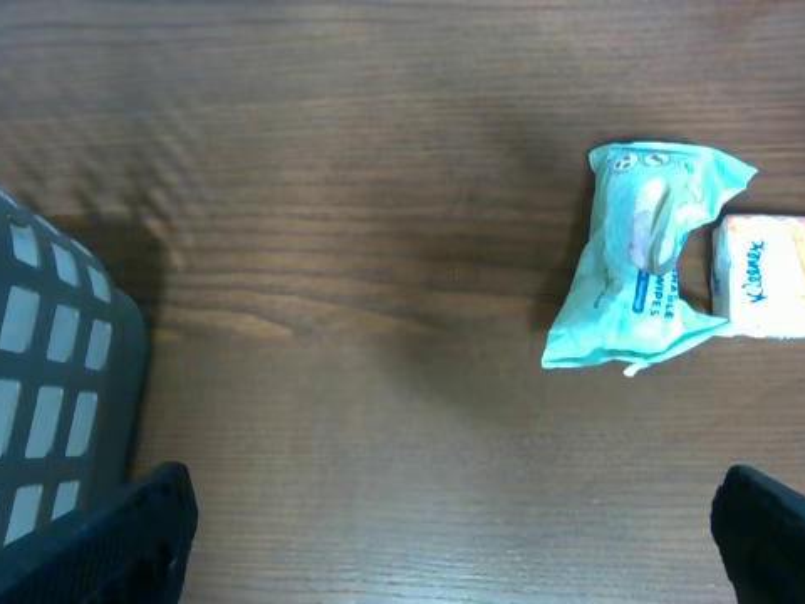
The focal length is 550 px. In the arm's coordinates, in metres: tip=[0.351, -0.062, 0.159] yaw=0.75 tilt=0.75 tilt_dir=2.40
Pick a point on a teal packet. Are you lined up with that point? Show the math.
Teal packet: at (668, 183)
Spot straight below the gripper: (473, 478)
Error right in the picture ~ 0.088 m
Error up in the picture ~ 0.126 m
Picture right, in the arm's axes = (cos(yaw), sin(yaw)) = (cos(0.75), sin(0.75)) = (0.732, 0.682)
Picture up, in the arm's axes = (-sin(yaw), cos(yaw)) = (-0.682, 0.732)
Move = error right * picture right + error up * picture up = 0.088 * (0.732, 0.682) + 0.126 * (-0.682, 0.732) = (-0.022, 0.152) m
Goal = tip + move = (0.351, -0.062) + (-0.022, 0.152) = (0.329, 0.090) m
Distance to move = sqrt((-0.022)**2 + 0.152**2) = 0.154 m
Lined up (within 0.02 m)? 0.154 >= 0.02, so no
